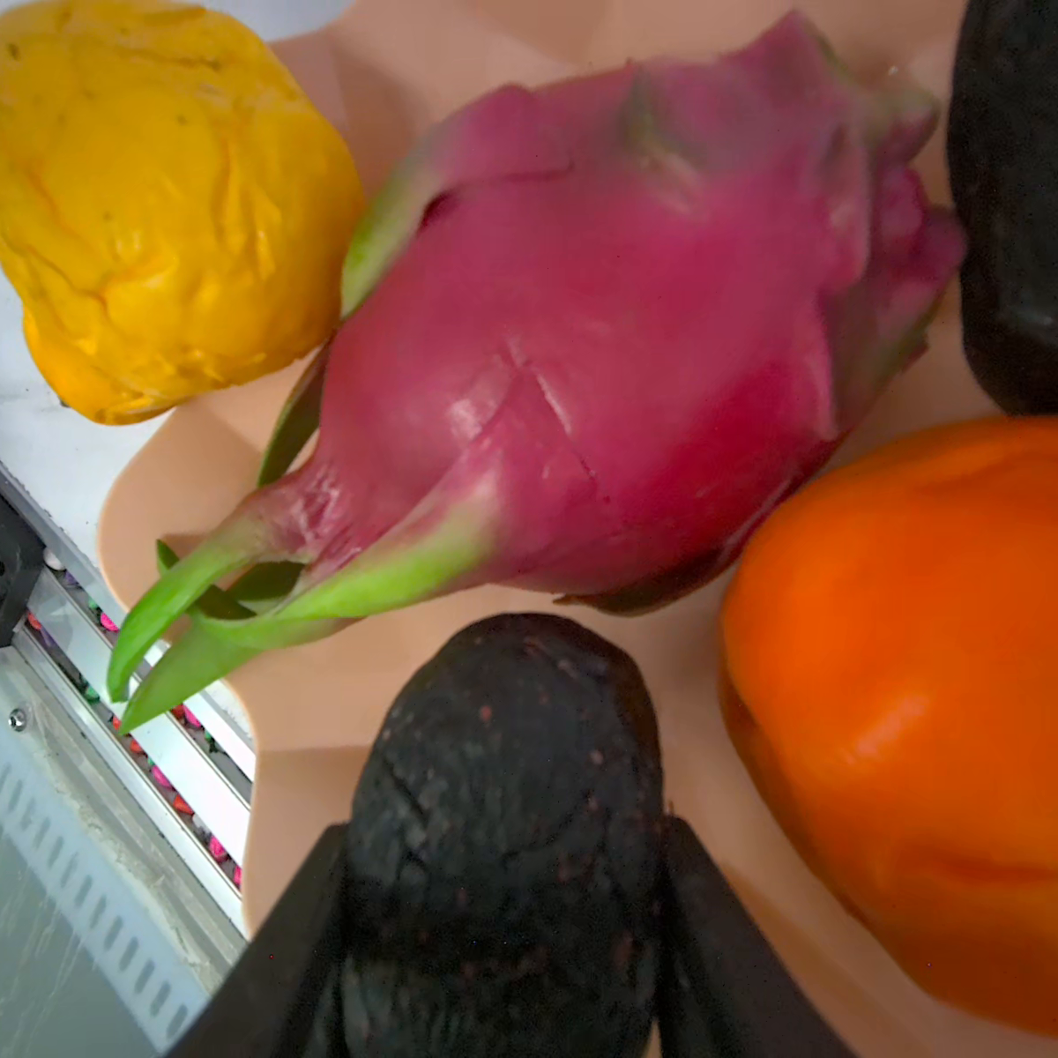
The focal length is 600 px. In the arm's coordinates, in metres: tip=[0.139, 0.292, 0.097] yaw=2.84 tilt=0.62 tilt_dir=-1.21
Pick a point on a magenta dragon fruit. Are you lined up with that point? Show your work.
Magenta dragon fruit: pixel (607, 367)
Going straight down, the gripper lands at: (492, 851)
Offset right in the image: about 0.021 m
Offset up in the image: about 0.068 m
Image right, in the arm's axes = (cos(yaw), sin(yaw)) = (cos(2.84), sin(2.84)) = (-0.955, 0.297)
Image up, in the arm's axes = (-sin(yaw), cos(yaw)) = (-0.297, -0.955)
Move = offset right * image right + offset up * image up = 0.021 * (-0.955, 0.297) + 0.068 * (-0.297, -0.955) = (-0.040, -0.059) m
New position = tip + move = (0.139, 0.292) + (-0.040, -0.059) = (0.099, 0.233) m
Distance to move = sqrt((-0.040)^2 + (-0.059)^2) = 0.071 m
Lined up (within 0.02 m)? 0.071 >= 0.02, so no
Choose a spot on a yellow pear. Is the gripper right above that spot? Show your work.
Yellow pear: pixel (149, 202)
Going straight down, the gripper lands at: (492, 851)
Offset right in the image: about -0.042 m
Offset up in the image: about 0.093 m
Image right, in the arm's axes = (cos(yaw), sin(yaw)) = (cos(2.84), sin(2.84)) = (-0.955, 0.297)
Image up, in the arm's axes = (-sin(yaw), cos(yaw)) = (-0.297, -0.955)
Move = offset right * image right + offset up * image up = -0.042 * (-0.955, 0.297) + 0.093 * (-0.297, -0.955) = (0.012, -0.101) m
New position = tip + move = (0.139, 0.292) + (0.012, -0.101) = (0.151, 0.191) m
Distance to move = sqrt(0.012^2 + (-0.101)^2) = 0.102 m
Lined up (within 0.02 m)? 0.102 >= 0.02, so no
